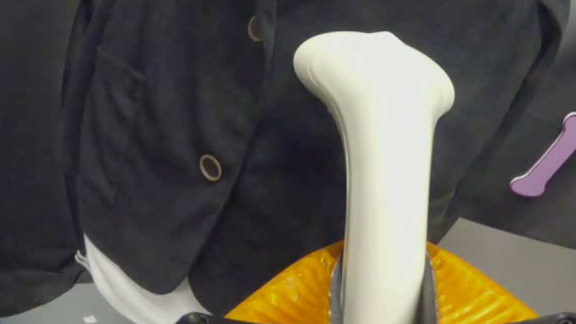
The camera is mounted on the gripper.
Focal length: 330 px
[request] Depth comparison between the point at (463, 138) and the garment steamer seen at (379, 172): which is farther?
[reply] Looks like the point at (463, 138).
[request] How far away from the viewer does the point at (285, 296) sit?
[reply] 10.4 cm.
[request] what depth is the point at (177, 160) at
[reply] 26.1 cm or so.
[request] I need the actual distance from the garment steamer seen at (379, 172) to the point at (463, 138), not the on-screen one.
[reply] About 13.7 cm apart.
[request] Which one is more in the foreground, the point at (265, 80) or the point at (203, 263)?
[reply] The point at (265, 80), I think.
[request] How far back from the lens is the point at (286, 283)?
[reply] Maybe 11.3 cm.
[request] Are the camera and the point at (550, 138) separated by more than 40 cm?
[reply] Yes
